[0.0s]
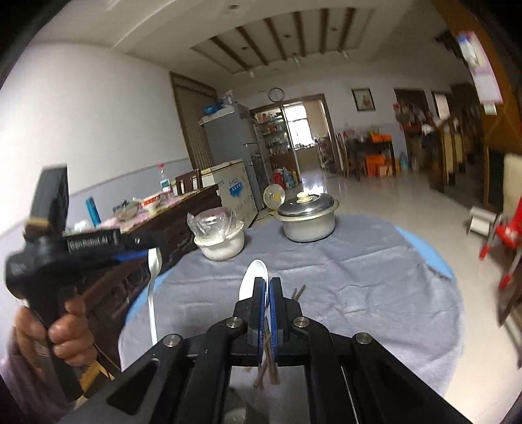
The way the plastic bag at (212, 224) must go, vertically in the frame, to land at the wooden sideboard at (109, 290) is down.
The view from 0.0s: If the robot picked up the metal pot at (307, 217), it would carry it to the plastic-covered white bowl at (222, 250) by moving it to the left in the frame.
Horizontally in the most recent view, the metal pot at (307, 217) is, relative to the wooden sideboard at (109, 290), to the right.
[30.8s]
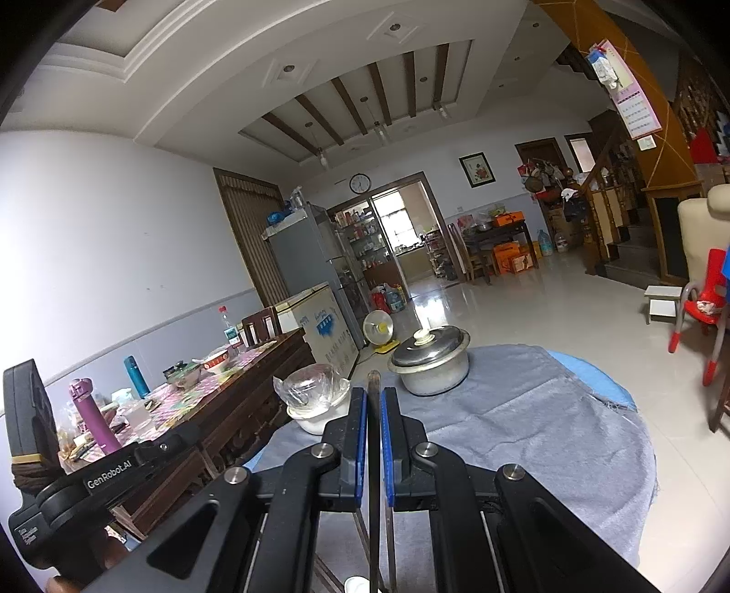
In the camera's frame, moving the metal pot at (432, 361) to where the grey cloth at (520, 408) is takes 15.1 cm to the right, 7.8 cm down and 15.3 cm back.
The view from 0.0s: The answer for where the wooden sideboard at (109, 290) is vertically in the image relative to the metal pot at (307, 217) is down.
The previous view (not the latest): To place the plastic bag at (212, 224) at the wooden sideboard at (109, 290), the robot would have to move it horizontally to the left in the image.
